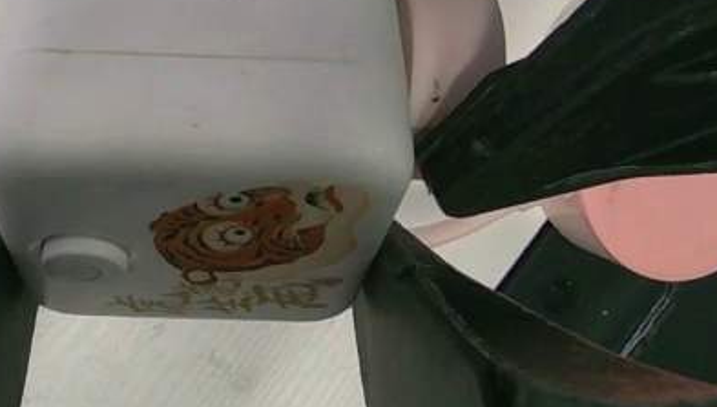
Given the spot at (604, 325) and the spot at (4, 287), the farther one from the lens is the spot at (604, 325).
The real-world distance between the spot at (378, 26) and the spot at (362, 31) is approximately 3 mm.
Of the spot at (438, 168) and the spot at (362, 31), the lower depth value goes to the spot at (362, 31).
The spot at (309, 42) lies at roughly 99 mm from the camera.
